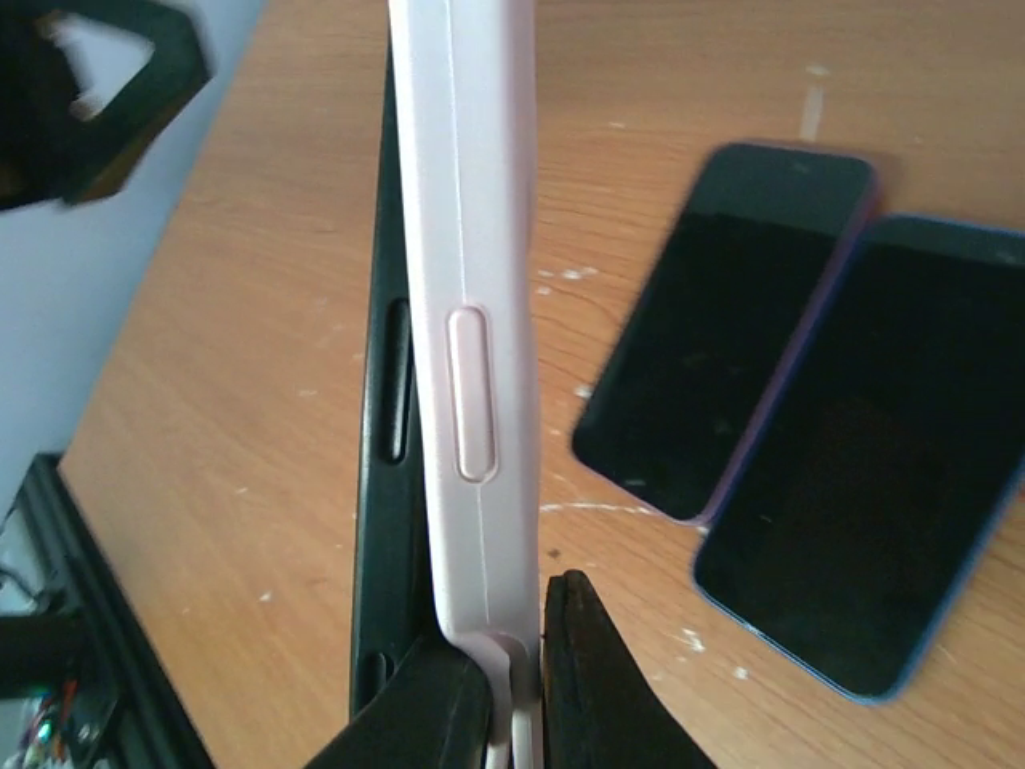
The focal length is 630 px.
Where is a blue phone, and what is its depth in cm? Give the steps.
Position in the image: (867, 500)
Edge pixels: (789, 655), (1004, 232)
Apparent span = √((1004 − 789)² + (655 − 232)²) = 475 px
Actual span ≈ 14.5 cm
Distance from the camera = focal length × actual span ÷ apparent span = 630 × 14.5 ÷ 475 = 19.2 cm
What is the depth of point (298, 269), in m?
0.460
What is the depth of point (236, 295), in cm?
51.0
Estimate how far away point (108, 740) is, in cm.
43.5
